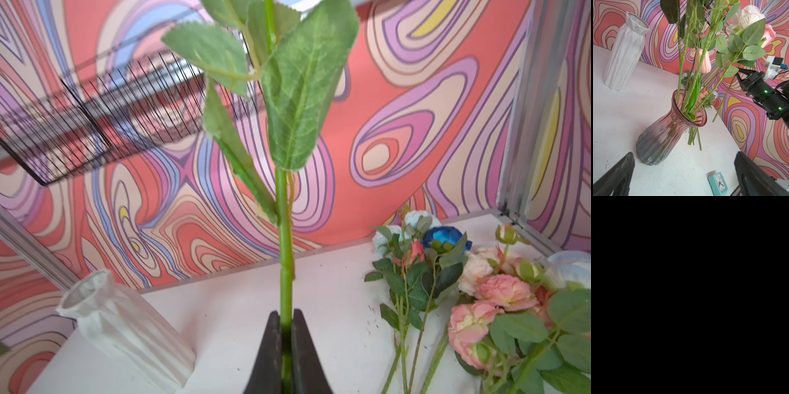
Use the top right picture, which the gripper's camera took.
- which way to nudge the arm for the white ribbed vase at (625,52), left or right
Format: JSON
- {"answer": "left"}
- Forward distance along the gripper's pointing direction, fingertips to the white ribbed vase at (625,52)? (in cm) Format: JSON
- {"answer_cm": 29.3}
